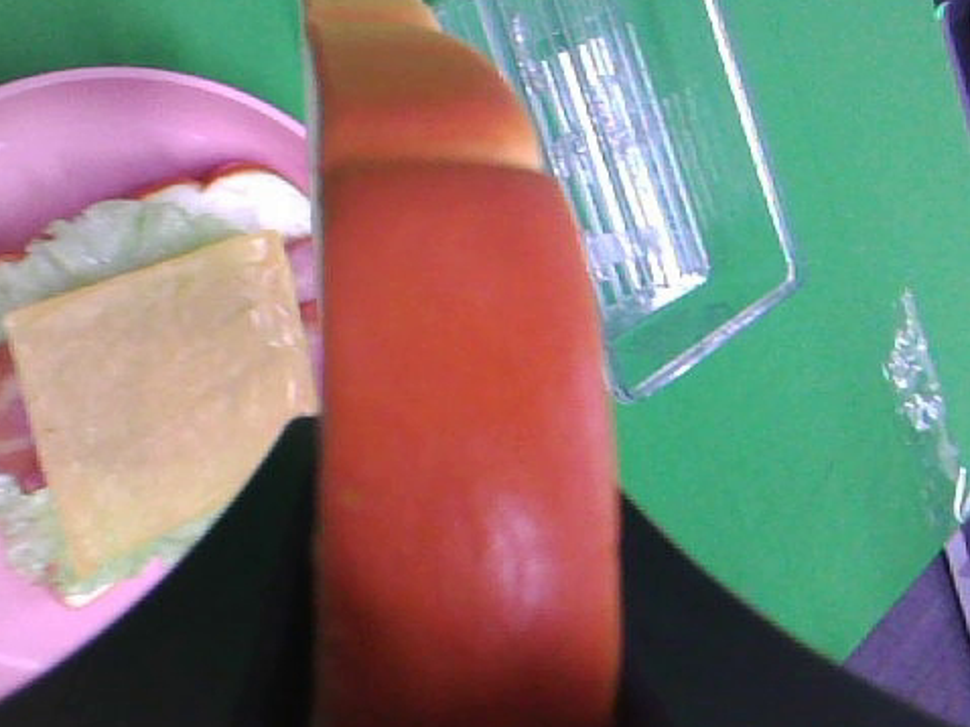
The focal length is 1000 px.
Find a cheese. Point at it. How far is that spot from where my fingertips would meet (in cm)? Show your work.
Where the fingertips would meet: pixel (417, 484), depth ≈ 12.1 cm
Cheese: pixel (163, 372), depth ≈ 30.6 cm
Ahead = object depth − fingertip depth = 30.6 − 12.1 = 18.5 cm
Right of the fingertips ≈ -7.8 cm
Down from the fingertips ≈ 1.4 cm
Total distance = √(ahead² + right² + down²) = √(18.5² + (-7.8)² + 1.4²) = 20.1 cm
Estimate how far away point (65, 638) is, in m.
0.310
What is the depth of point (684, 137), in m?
0.505
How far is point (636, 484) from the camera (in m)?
0.471
